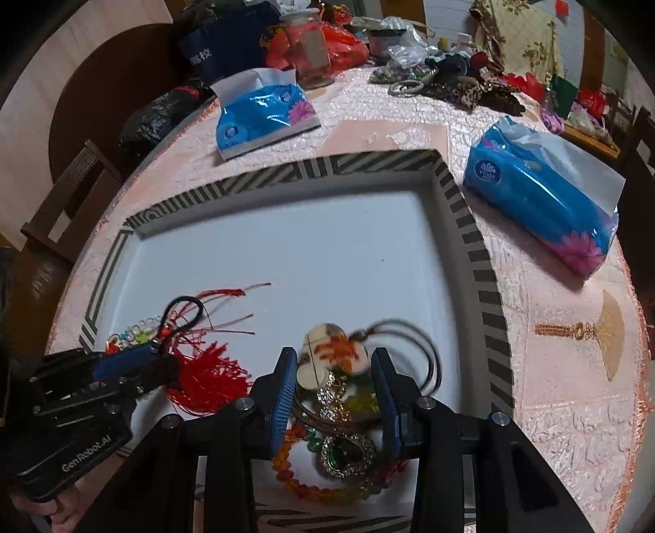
- Camera distance of pixel 243,322? (in inches) Reply in plain English.
- About 6.4 inches from the camera.
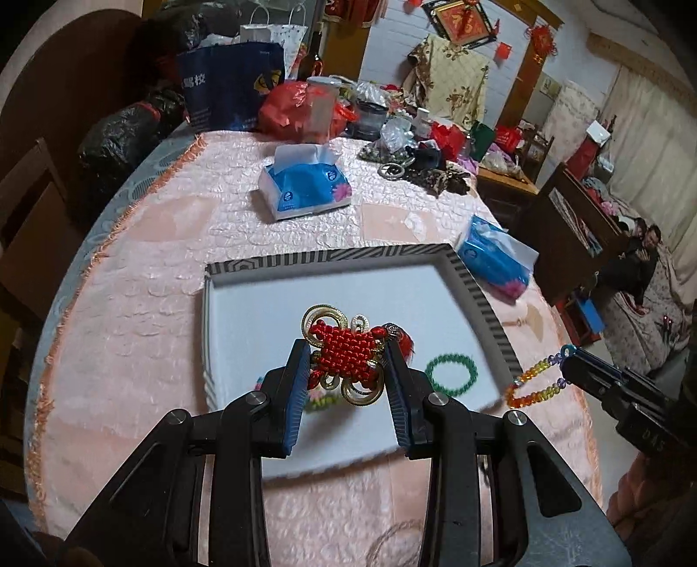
- Camera distance of pixel 264,60? (in inches) Reply in plain English.
- About 19.3 inches from the camera.
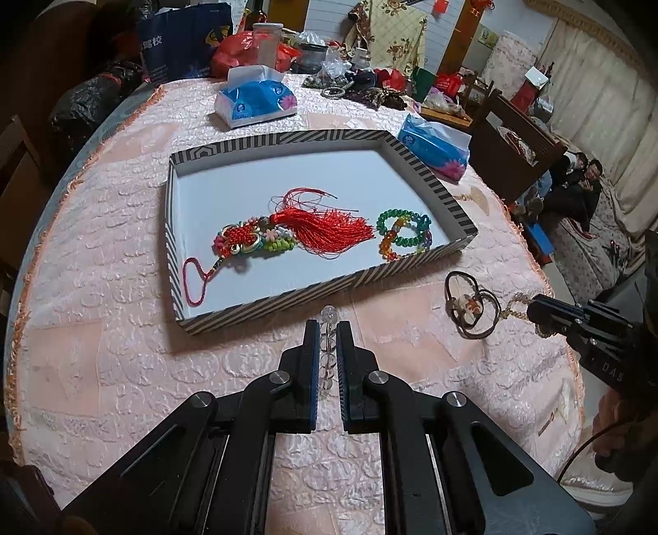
- Camera distance of pixel 397,266? (in inches) Reply in plain English.
- About 9.1 inches from the camera.
